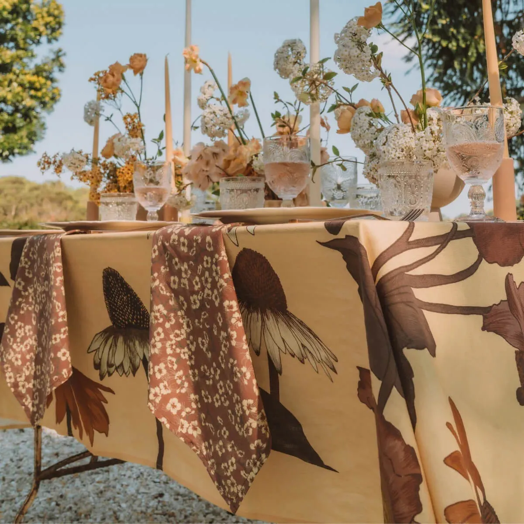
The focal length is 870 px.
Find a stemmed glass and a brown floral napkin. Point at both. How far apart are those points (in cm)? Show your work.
Stemmed glass: pixel (474, 150), depth ~ 121.1 cm
Brown floral napkin: pixel (203, 359), depth ~ 114.4 cm
Difference in the image plane ~ 47.1 cm
Depth difference = 121.1 - 114.4 = 6.7 cm
Total distance = sqrt(difference in the image plane**2 + depth difference**2) = sqrt(47.1**2 + 6.7**2) = 47.6 cm
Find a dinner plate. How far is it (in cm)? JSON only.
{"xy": [280, 214], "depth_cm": 112.9}
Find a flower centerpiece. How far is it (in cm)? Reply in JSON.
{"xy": [118, 143], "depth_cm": 206.2}
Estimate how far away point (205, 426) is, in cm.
114.3
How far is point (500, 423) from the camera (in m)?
1.002
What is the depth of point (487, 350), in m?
1.008
